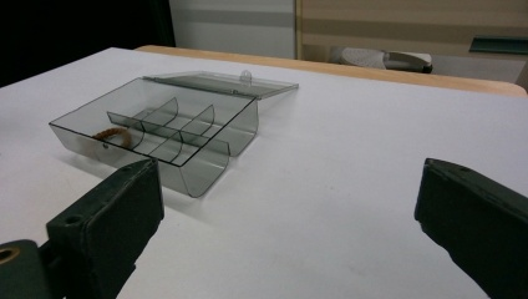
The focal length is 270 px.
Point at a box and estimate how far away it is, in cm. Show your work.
Pixel: (162, 133)
Edges: (56, 134), (255, 134)
Size in the image = 255 − 56 = 199 px
Physical size ≈ 20.9 cm
Distance from the camera = focal length × physical size ÷ size in the image = 270 × 20.9 ÷ 199 = 28.4 cm
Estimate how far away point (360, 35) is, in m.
1.320
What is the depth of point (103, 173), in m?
0.276
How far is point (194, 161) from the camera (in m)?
0.216
